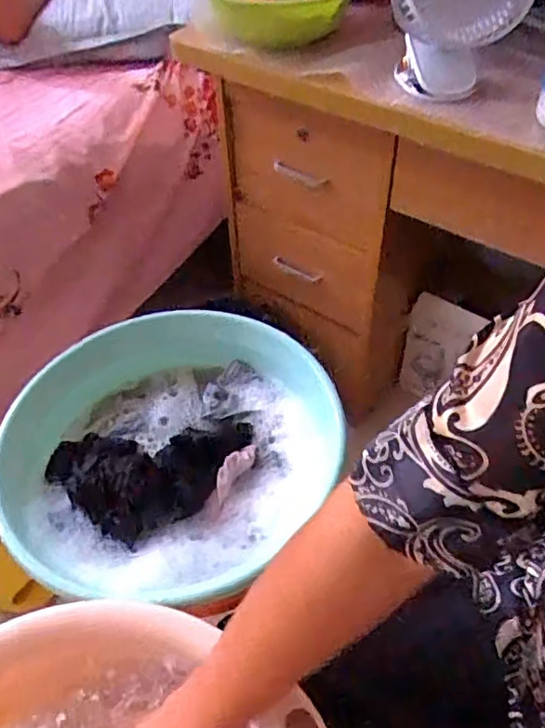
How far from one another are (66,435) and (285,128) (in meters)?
0.608

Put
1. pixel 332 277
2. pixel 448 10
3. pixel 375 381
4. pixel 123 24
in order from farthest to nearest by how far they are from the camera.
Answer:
pixel 123 24 → pixel 375 381 → pixel 332 277 → pixel 448 10

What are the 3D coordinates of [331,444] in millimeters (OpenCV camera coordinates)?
(66, 89, 664)

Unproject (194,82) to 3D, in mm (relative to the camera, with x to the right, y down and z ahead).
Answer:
(-168, -612, 1317)

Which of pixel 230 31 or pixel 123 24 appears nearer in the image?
pixel 230 31

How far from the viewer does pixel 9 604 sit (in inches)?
41.46

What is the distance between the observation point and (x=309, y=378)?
71.6 cm

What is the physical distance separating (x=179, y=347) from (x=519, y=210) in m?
0.491

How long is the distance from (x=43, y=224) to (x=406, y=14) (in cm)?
65.9

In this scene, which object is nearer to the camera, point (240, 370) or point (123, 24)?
point (240, 370)

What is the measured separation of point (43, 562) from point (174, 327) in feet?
1.020

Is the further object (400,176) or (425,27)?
(400,176)

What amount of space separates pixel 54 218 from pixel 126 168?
0.182 m

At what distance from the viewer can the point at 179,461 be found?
2.137ft

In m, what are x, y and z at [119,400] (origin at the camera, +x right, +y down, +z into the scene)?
(-0.183, 0.044, 0.733)

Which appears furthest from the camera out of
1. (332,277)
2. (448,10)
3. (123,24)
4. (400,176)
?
(123,24)

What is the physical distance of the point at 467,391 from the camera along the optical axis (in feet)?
1.059

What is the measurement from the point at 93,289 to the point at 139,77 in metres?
0.482

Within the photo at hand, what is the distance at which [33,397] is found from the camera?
0.690 m

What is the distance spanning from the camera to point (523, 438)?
297mm

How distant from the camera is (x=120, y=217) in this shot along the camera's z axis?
1.178 m

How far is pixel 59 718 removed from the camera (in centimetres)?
47.6

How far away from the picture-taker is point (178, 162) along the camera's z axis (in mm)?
1255
